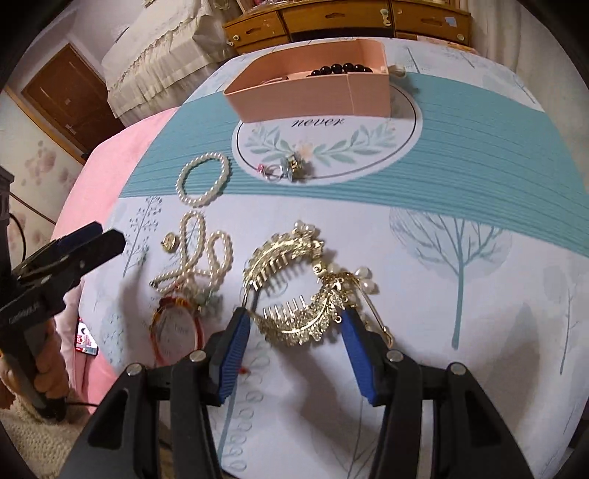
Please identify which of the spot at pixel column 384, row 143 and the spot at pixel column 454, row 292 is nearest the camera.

It looks like the spot at pixel column 454, row 292 is nearer.

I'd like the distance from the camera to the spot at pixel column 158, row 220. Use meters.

I'd estimate 0.218 m.

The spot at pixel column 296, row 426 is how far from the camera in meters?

I'd say 0.110 m.

